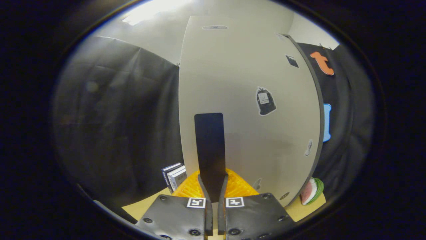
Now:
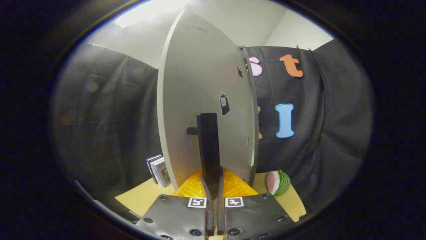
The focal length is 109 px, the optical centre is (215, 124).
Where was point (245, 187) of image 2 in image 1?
on the gripper
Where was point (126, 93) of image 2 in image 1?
[140, 88]
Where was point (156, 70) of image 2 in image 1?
[175, 66]
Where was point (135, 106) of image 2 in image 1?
[150, 103]
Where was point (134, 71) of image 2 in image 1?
[149, 65]
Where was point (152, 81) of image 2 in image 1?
[171, 77]
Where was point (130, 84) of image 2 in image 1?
[144, 79]
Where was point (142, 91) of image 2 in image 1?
[159, 88]
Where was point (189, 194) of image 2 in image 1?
on the gripper
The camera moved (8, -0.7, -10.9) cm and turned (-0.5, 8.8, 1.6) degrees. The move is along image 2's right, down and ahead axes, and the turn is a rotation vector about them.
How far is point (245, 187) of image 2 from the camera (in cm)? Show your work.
Match in image 1: it moves with the camera, so can't triangulate
Depth by eye ~ 8.7 cm
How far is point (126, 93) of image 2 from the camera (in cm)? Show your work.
Match in image 1: (140, 88)
Lens distortion: too large to triangulate
Depth by eye ~ 64.0 cm
